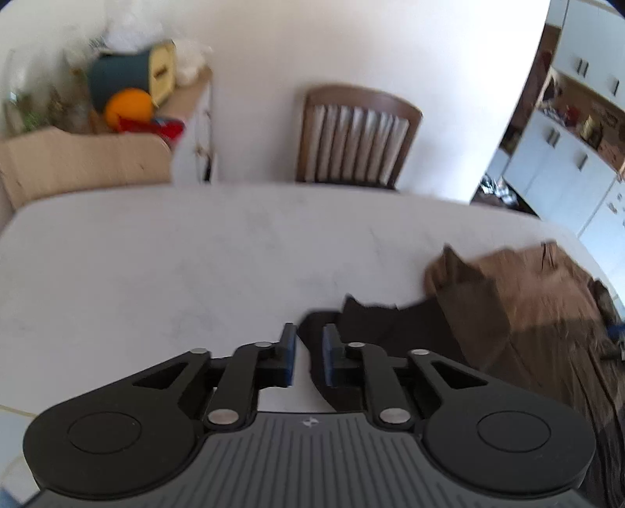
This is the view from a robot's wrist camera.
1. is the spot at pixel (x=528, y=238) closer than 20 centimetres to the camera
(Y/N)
N.
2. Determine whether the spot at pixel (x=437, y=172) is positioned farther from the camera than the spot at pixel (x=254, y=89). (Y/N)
Y.
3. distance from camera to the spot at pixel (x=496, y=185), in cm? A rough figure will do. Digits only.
229
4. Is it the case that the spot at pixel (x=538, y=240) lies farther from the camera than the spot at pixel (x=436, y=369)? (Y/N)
Y.
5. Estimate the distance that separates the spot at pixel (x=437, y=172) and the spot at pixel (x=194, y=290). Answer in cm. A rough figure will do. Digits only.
121
